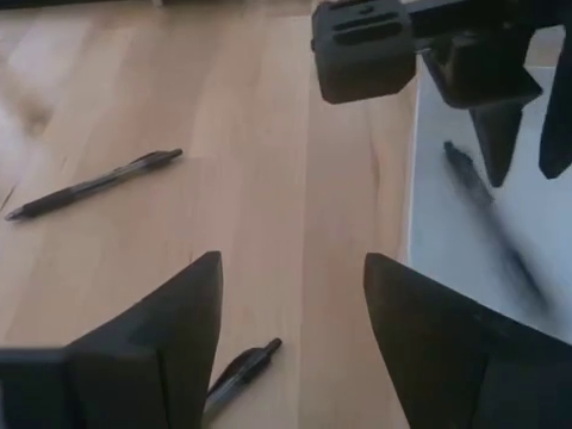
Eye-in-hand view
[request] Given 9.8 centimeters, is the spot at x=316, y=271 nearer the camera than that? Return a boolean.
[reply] False
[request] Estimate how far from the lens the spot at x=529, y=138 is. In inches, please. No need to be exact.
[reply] It's roughly 11 inches from the lens.
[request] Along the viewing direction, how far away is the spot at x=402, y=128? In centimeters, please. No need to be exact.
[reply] Close to 29 centimeters.
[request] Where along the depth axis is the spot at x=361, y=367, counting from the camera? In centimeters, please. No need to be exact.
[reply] Close to 21 centimeters.
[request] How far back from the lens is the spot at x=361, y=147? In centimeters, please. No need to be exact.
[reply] 29 centimeters, roughly.
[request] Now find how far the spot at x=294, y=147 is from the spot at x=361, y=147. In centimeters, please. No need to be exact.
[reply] About 5 centimeters, straight-line.
